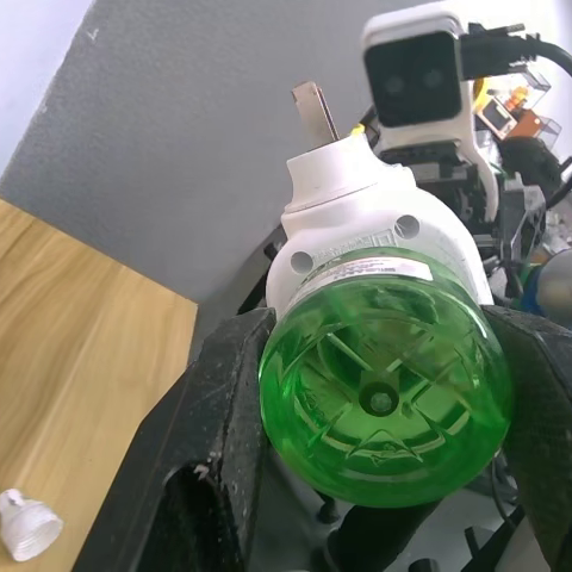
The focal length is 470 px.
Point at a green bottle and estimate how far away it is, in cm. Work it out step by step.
Pixel: (381, 395)
Opposite edges: (270, 440), (487, 325)
Span in pixels = √((487 - 270)² + (440 - 325)²) = 246 px
Real span ≈ 4.3 cm
Depth = focal length × real span / span in pixels = 470 × 4.3 / 246 = 8.2 cm
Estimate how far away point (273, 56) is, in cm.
66.8
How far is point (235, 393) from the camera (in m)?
0.068
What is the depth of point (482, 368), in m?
0.079
